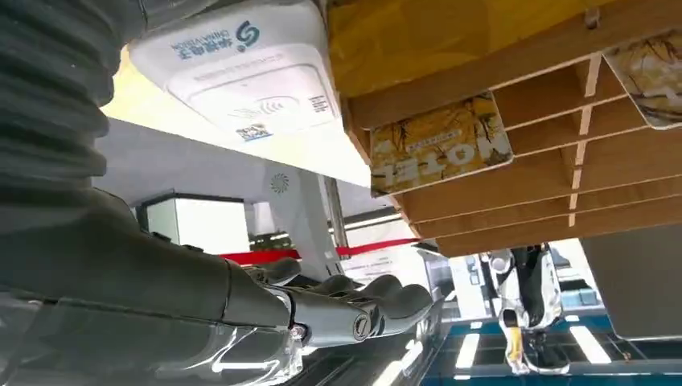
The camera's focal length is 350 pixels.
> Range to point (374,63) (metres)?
0.160 m from the camera.
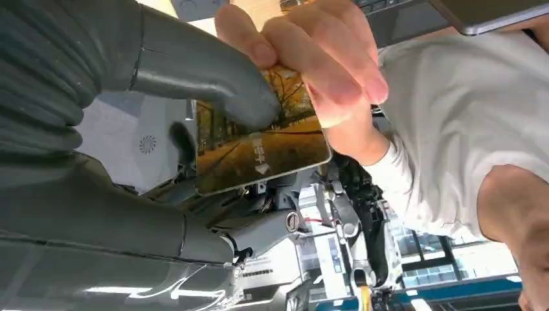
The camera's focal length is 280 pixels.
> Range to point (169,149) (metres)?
1.313 m from the camera.
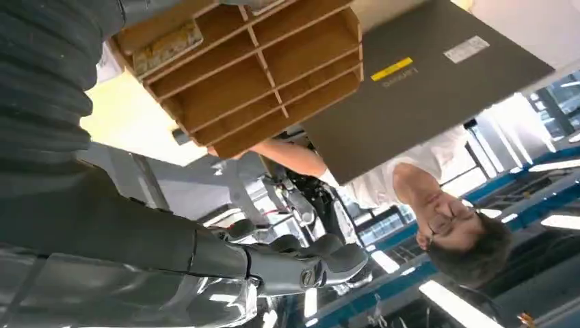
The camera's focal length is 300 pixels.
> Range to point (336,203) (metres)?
2.282 m from the camera.
